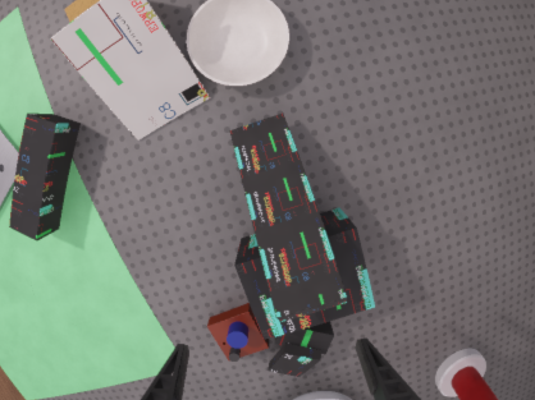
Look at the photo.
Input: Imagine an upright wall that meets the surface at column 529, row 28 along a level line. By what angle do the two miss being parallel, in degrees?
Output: 90 deg
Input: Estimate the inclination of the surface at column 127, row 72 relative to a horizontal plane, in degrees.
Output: 38 deg
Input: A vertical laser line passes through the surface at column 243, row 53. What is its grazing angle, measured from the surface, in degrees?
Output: 90 deg
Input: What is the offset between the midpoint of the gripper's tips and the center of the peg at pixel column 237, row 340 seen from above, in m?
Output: 0.158 m
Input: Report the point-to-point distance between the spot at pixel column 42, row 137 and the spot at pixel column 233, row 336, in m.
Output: 0.327 m
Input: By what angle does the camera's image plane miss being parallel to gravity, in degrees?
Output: 78 deg
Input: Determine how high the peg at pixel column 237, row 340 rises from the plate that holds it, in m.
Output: 0.023 m
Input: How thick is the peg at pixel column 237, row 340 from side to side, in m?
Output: 0.026 m
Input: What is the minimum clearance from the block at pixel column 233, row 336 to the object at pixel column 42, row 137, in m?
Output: 0.241 m
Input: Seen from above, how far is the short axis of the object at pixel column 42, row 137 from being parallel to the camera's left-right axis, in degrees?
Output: 19 deg
